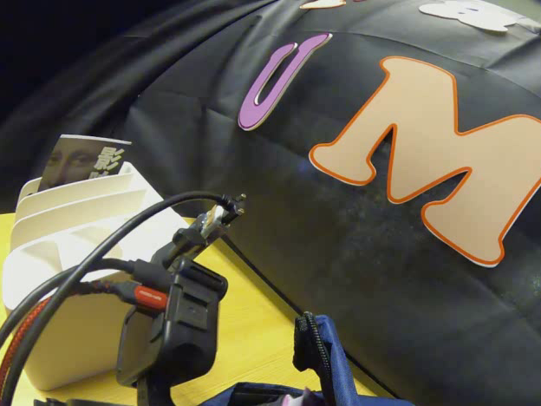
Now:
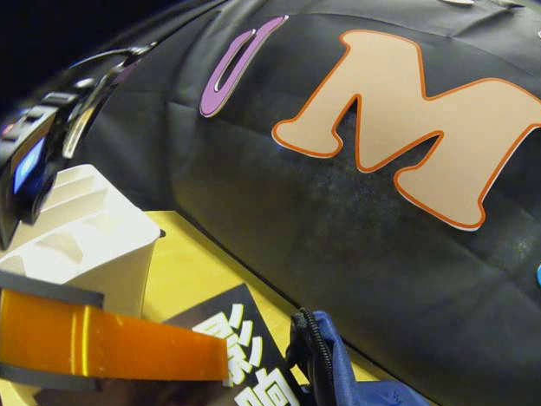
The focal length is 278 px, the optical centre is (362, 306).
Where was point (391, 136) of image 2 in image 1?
[422, 169]
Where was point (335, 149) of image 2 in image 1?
[369, 178]
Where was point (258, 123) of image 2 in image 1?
[296, 143]
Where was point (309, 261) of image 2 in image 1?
[331, 284]
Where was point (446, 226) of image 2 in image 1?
[467, 261]
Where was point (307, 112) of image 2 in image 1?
[344, 138]
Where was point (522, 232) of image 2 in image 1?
[537, 271]
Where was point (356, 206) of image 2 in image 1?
[383, 235]
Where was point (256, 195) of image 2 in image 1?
[286, 215]
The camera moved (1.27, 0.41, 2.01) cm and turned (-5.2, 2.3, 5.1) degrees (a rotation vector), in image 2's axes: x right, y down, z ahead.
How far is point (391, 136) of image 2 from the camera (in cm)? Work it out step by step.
In image 1: (422, 169)
Lens distortion: too large to triangulate
Depth by eye ≈ 34.4 cm
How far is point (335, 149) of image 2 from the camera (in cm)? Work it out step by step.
In image 1: (369, 178)
Lens distortion: too large to triangulate
Depth by eye ≈ 37.9 cm
